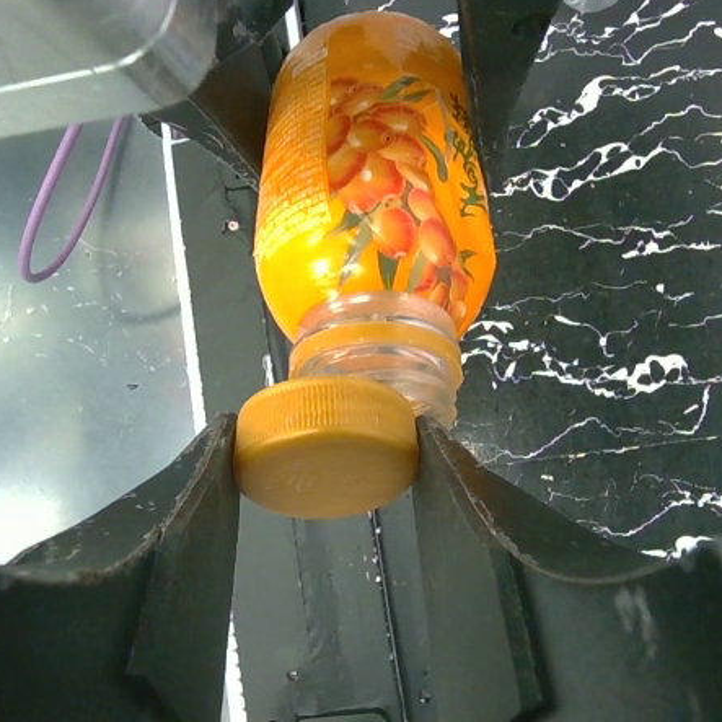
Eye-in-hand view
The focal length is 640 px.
Which would hide a larger part of the camera image when carried close to the lens, the bottle at <375, 261> or the cap at <325, 444>?
the bottle
Photographed from the same distance, which would take up more pixels in the image, the bottle at <375, 261> or the cap at <325, 444>?
the bottle
